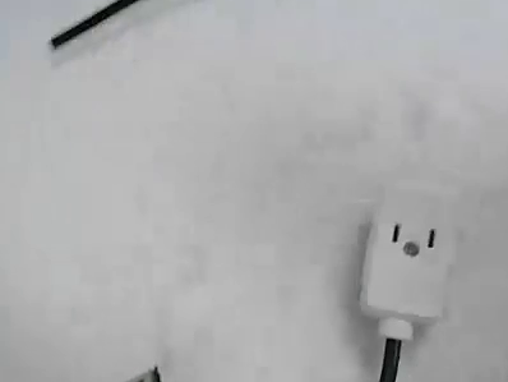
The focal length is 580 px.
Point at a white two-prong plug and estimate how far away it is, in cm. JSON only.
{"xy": [411, 245], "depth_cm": 20.3}
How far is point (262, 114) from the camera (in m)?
0.221
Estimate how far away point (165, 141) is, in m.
0.230
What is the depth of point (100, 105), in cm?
23.8
